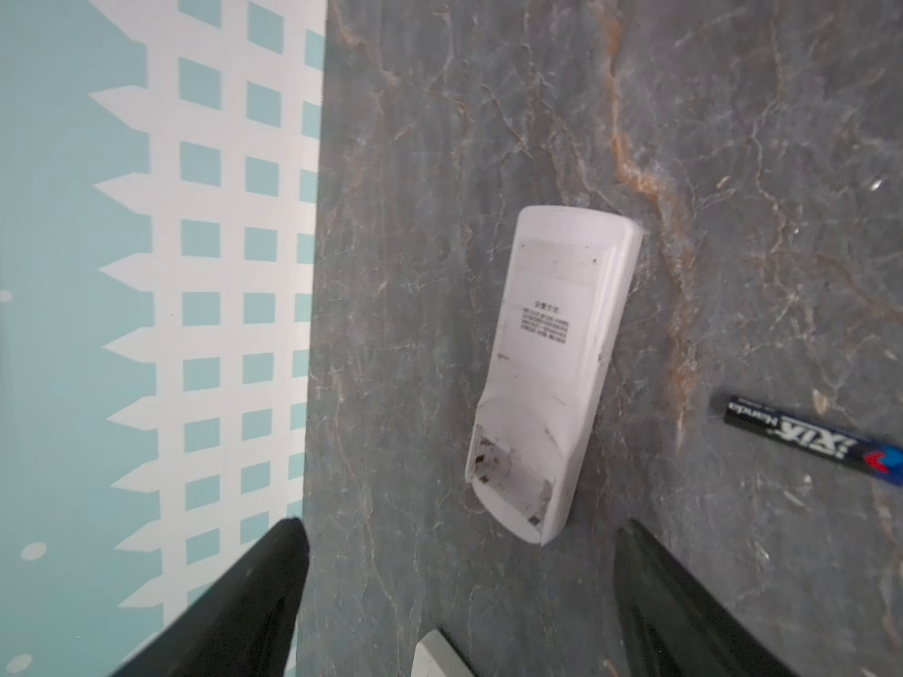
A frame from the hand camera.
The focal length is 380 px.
(1) If a wiper moved leftward across the whole photo, which would it pass later, the black battery at 819,439 or the emptied remote?
Solution: The emptied remote.
(2) Starting at the black battery at 819,439 and applying the offset to the emptied remote twice, on which side of the emptied remote do you land, left or right?
Solution: Left.
